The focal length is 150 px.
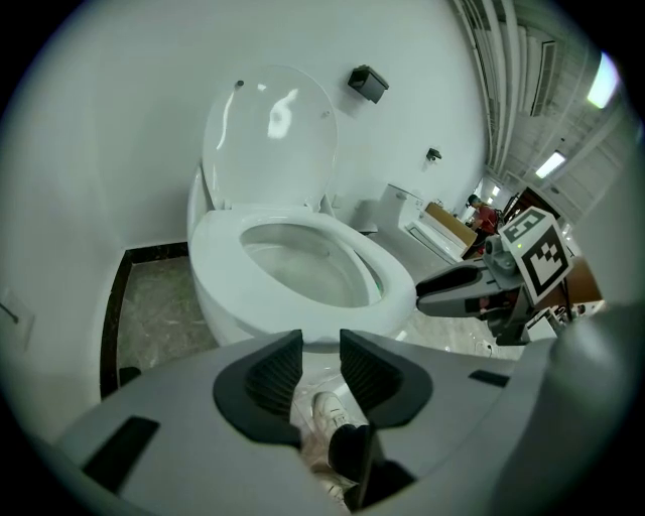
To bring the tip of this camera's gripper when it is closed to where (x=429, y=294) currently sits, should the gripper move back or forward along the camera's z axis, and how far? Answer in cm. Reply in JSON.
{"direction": "forward", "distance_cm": 5.7}

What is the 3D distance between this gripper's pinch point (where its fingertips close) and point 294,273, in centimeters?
39.1

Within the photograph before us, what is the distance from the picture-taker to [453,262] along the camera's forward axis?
0.714 metres

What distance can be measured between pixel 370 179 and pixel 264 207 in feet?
3.079

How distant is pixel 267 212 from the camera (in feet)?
1.230

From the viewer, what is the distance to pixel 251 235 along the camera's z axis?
1.208 feet

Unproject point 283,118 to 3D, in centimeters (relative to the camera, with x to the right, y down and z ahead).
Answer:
(-9.6, -36.8, 31.4)

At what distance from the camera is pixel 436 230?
4.469 feet

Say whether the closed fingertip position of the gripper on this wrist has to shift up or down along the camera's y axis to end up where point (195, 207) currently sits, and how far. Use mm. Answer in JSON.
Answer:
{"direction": "up", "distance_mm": 162}

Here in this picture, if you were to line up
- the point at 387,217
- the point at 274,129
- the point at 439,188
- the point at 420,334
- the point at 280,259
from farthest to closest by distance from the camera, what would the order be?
the point at 439,188
the point at 387,217
the point at 420,334
the point at 280,259
the point at 274,129

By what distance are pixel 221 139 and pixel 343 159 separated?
73.0 centimetres

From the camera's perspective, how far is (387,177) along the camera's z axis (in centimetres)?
110.3

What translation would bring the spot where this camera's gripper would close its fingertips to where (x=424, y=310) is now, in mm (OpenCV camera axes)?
(123, 14, 53)

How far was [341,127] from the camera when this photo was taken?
25.99 inches

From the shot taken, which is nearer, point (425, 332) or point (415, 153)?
point (425, 332)

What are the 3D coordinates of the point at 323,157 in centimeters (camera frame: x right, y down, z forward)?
(0.9, -31.0, 42.4)

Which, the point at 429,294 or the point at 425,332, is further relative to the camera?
the point at 425,332

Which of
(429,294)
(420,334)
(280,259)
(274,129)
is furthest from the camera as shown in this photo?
(420,334)

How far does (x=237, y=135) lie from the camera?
0.913 ft

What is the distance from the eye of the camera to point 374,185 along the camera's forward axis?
1094 millimetres

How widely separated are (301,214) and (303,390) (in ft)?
1.941

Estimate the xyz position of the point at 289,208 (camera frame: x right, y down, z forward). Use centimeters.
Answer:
(-8.9, -14.4, 43.1)

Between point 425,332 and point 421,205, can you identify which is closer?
point 425,332

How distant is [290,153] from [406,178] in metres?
1.319

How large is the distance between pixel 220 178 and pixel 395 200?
984 millimetres

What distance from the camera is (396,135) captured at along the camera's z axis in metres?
0.841

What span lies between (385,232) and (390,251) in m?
0.151
